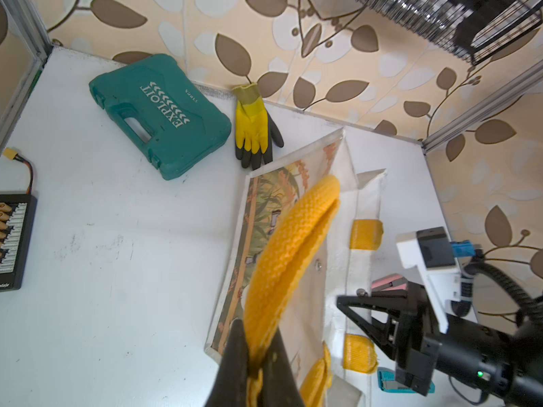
Looking from the camera, how much further away is point x=495, y=261 than point x=37, y=383?
[A] 28.5 centimeters [B] 13.8 centimeters [C] 19.8 centimeters [D] 40.8 centimeters
D
Report the depth value at point x=517, y=129.
[A] 149.9 centimeters [B] 69.1 centimeters
B
what is the distance from camera to point x=495, y=175 minus the distance to point x=369, y=266
[A] 42.2 centimeters [B] 85.7 centimeters [C] 174.0 centimeters [D] 20.8 centimeters
A
Which object, point x=339, y=115 or point x=16, y=328, has more distance to the camera?
[A] point x=339, y=115 [B] point x=16, y=328
A
Q: distance between point x=369, y=266 and point x=16, y=328?
[A] 12.9 centimeters [B] 50.4 centimeters [C] 6.5 centimeters [D] 25.5 centimeters
B
